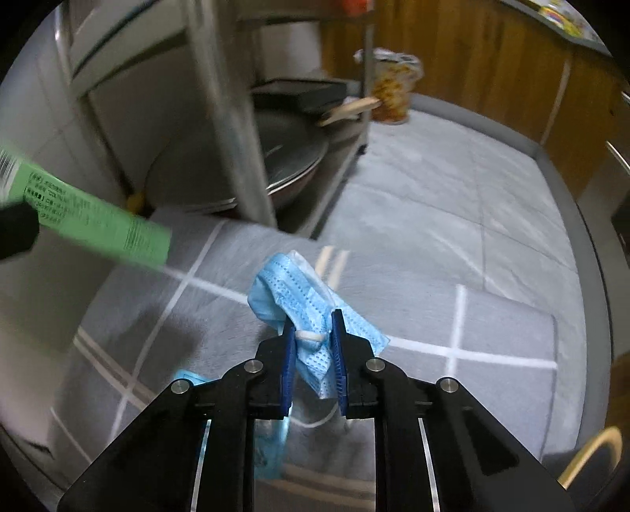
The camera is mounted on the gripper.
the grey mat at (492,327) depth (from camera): 17 cm
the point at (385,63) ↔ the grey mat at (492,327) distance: 90 cm
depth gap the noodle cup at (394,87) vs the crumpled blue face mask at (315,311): 59 cm
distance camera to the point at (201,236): 24 cm
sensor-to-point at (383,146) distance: 75 cm
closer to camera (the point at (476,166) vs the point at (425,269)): the point at (425,269)
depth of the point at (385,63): 63 cm
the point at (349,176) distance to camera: 66 cm
